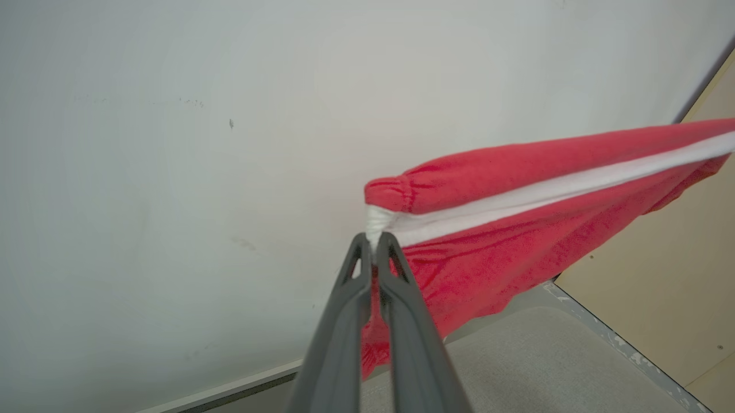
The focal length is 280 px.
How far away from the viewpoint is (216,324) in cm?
42.2

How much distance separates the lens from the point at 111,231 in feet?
0.93

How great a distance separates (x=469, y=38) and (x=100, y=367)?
667mm

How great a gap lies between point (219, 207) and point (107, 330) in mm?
228

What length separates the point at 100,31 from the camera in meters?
0.20

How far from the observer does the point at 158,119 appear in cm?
24.9

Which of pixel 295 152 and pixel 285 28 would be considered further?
pixel 295 152

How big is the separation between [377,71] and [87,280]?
0.40 m

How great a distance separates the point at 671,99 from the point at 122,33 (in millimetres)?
1079

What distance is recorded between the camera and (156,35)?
21.7 centimetres

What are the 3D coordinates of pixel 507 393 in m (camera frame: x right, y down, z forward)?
(0.192, 0.240, 0.380)

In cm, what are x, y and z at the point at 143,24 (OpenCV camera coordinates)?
(-17.9, -15.6, 21.0)

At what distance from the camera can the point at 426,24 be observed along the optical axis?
31.1 cm

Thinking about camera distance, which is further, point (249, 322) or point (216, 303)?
point (249, 322)

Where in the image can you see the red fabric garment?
(517, 246)

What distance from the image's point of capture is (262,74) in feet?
0.88

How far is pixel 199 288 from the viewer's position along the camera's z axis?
14.58 inches

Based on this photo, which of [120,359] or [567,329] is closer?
[120,359]
